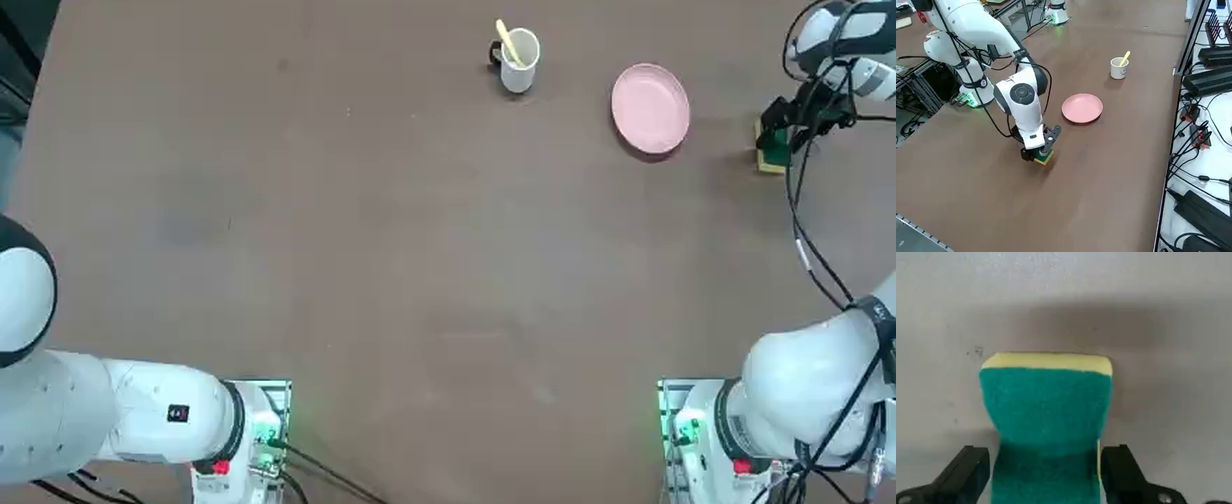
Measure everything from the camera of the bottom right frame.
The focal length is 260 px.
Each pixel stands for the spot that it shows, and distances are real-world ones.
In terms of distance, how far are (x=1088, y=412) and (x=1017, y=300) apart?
0.241ft

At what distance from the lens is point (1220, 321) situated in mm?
143

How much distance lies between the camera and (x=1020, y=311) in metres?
0.149

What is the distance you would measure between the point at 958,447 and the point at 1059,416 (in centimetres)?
8.6

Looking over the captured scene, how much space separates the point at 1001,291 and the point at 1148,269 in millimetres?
81

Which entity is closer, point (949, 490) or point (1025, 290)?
point (949, 490)

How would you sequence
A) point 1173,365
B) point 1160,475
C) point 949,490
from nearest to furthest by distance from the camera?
point 949,490 < point 1173,365 < point 1160,475

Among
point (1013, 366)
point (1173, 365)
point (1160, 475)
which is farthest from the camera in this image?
point (1160, 475)

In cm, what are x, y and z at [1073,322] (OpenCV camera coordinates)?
(0.5, -3.2, 14.9)

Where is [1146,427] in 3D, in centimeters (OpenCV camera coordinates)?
(5.2, 3.1, 16.7)

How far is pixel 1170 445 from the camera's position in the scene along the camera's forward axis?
170 mm

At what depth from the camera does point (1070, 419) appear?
0.463 feet

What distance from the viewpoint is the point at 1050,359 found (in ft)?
0.476

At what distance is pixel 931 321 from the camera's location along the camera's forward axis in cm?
15.4

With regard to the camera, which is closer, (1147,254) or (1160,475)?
(1147,254)

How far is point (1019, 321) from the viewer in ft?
0.495

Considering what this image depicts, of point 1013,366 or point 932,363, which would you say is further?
point 932,363

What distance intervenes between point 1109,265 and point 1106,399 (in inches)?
2.80

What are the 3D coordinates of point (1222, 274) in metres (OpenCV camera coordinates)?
(0.084, -0.054, 0.135)

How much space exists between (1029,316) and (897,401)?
0.351 feet

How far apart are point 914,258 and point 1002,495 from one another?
0.145m

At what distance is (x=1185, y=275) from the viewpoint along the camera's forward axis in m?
0.137

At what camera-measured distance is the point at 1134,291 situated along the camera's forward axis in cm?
14.1
